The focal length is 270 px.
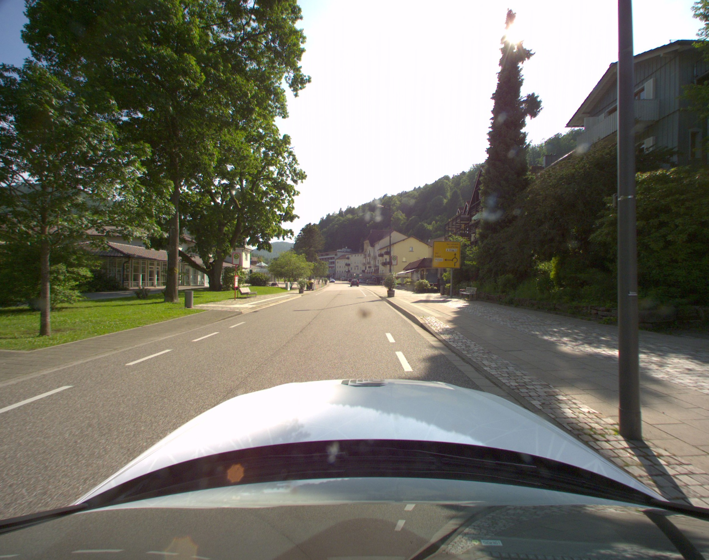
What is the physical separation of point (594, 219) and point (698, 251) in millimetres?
3517

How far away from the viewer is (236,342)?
665 centimetres

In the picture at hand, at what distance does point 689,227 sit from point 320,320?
11.1 m

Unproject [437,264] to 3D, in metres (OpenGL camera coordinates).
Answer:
(5.88, 1.01, -19.92)

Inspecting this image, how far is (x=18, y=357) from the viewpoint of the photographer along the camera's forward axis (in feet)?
17.1

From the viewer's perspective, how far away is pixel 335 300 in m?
19.4

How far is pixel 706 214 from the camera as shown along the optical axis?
6887 millimetres

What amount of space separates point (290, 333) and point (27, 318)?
8.93 meters

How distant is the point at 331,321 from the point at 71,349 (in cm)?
670

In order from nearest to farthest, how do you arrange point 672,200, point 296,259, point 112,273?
1. point 672,200
2. point 112,273
3. point 296,259

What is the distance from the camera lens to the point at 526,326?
7875 millimetres

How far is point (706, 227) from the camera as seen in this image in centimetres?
682

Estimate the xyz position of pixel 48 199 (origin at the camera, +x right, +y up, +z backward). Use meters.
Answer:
(-7.65, 1.91, -6.51)

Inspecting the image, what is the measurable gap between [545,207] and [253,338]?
43.0 feet

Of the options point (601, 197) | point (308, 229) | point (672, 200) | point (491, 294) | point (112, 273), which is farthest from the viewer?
point (308, 229)

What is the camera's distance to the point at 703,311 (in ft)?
22.8

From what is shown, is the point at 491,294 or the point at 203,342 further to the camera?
the point at 491,294

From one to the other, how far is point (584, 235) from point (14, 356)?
62.3 ft

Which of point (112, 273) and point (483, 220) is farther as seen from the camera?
point (112, 273)

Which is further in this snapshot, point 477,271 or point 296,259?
point 296,259

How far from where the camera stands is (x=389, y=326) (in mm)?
8597

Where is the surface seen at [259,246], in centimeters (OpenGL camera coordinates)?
(-1282, 408, -3396)

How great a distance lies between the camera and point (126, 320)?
9132mm
